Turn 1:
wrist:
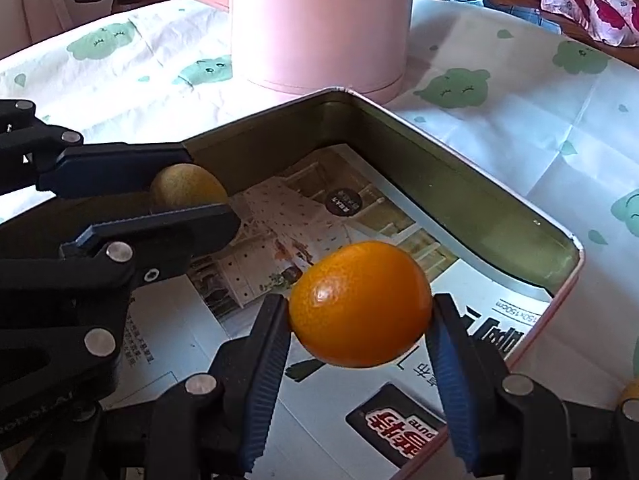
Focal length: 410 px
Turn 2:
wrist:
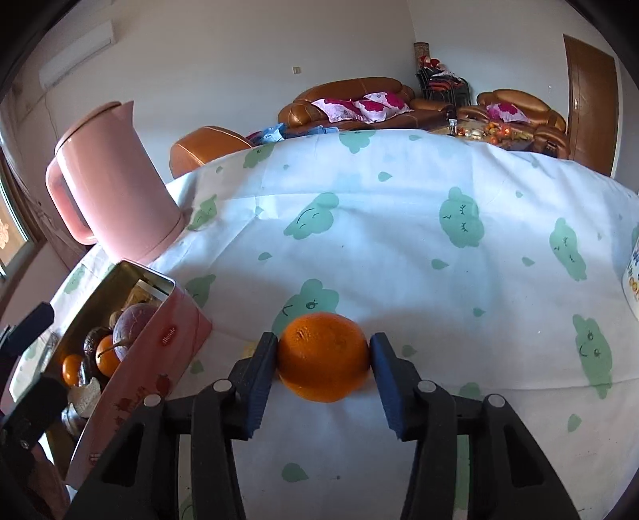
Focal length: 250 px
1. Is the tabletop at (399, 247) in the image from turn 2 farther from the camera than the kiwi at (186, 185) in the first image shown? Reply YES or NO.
YES
